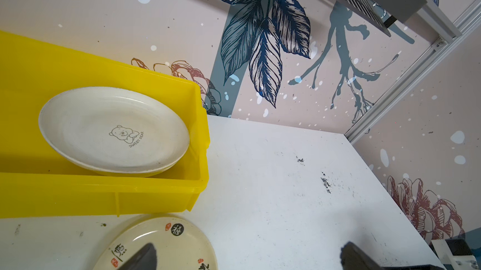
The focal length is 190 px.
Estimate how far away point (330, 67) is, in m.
0.56
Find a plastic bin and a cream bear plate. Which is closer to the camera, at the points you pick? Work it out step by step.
Plastic bin: pixel (32, 184), depth: about 18.2 cm
Cream bear plate: pixel (110, 129), depth: about 30.6 cm
Comparison: 18.2 < 30.6
Closer: plastic bin
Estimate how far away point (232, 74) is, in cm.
47.7
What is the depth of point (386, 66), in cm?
61.2
